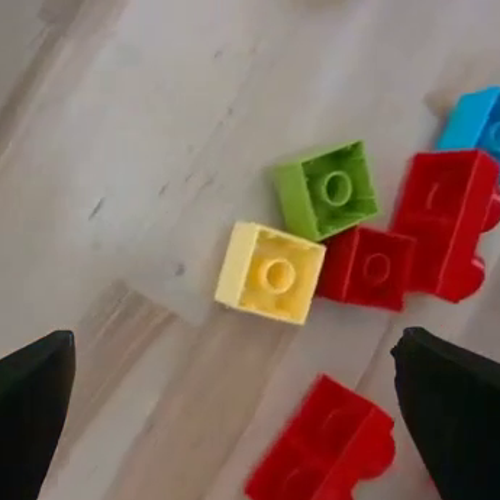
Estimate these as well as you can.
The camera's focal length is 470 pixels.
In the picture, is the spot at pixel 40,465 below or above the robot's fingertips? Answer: Below.
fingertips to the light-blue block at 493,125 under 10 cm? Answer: No.
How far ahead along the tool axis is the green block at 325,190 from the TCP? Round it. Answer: 8 cm.
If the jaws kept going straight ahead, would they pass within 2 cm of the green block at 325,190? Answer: No.
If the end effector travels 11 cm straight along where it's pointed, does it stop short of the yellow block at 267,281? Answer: No.
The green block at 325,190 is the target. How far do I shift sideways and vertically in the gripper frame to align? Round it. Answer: Right by 4 cm, up by 2 cm.
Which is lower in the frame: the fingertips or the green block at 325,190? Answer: The fingertips.
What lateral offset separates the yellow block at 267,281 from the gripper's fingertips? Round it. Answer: Right by 2 cm.
